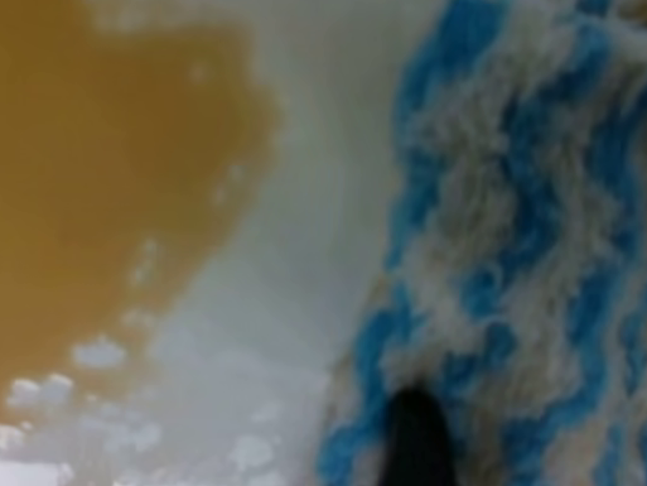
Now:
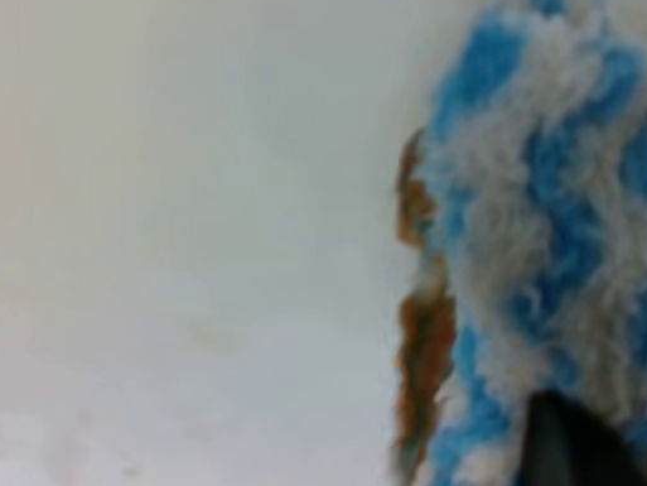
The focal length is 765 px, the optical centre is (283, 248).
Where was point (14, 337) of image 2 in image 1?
out of view
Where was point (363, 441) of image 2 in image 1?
out of view
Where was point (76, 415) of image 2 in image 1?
out of view
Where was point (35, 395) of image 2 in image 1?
out of view
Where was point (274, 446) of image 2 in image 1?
out of view
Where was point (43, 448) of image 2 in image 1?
out of view
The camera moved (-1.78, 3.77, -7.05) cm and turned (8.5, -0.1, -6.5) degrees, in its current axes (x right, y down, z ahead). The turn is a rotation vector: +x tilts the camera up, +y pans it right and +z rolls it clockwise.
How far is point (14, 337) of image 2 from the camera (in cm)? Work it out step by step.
Same point in image 1: out of view, so can't triangulate
Estimated depth ≈ 19.3 cm
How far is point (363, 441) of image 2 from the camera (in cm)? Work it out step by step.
Same point in image 1: out of view, so can't triangulate
Estimated depth ≈ 20.4 cm
